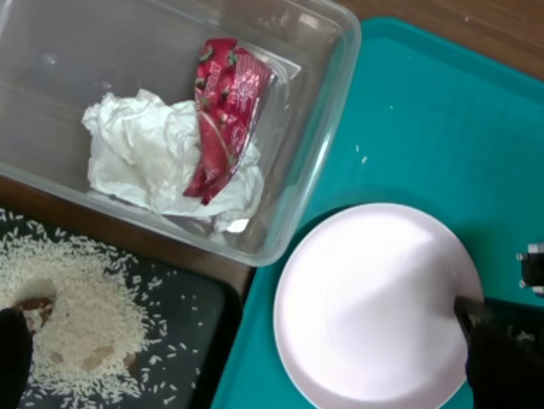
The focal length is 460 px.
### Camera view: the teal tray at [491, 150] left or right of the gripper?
right

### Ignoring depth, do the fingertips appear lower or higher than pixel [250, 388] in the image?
higher

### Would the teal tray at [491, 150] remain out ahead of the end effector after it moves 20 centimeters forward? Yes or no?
yes

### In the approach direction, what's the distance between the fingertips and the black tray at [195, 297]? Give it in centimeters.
22.7 centimeters

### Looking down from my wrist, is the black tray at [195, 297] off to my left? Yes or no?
yes

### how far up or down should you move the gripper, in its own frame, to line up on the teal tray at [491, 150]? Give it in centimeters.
down 9.8 centimeters

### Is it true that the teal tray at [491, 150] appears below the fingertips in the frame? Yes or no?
no

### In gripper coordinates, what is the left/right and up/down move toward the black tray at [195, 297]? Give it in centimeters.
left 4.6 centimeters / down 19.0 centimeters

